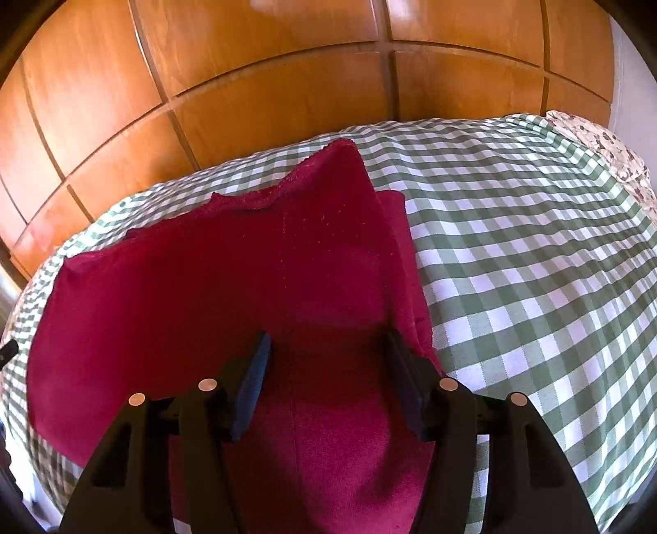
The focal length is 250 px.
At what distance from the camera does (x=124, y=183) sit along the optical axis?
0.403 metres

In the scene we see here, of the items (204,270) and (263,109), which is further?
(263,109)

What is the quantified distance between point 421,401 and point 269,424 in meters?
0.071

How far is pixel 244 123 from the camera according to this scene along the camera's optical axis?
366 mm

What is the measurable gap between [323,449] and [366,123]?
0.454m

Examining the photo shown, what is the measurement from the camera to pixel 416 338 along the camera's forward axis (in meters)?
0.116

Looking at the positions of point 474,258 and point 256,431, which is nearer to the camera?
point 256,431

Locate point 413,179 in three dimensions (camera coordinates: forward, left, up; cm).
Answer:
(22.2, -8.3, 8.9)

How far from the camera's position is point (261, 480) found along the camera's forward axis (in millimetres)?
85

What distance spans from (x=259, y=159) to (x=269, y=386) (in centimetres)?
28.8

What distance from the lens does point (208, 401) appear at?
6.7cm

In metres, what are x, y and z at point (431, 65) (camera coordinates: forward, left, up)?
(0.292, -0.175, 0.347)

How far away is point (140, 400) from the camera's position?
6.2cm

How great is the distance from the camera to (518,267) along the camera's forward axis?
5.70 inches

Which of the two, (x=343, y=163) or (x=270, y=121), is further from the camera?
(x=270, y=121)

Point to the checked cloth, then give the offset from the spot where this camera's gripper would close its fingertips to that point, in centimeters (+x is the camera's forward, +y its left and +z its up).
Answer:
(534, 247), offset (2.4, -16.6, 5.7)

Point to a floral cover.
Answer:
(616, 156)

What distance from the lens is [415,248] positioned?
0.170 meters

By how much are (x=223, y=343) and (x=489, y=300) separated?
0.159 metres
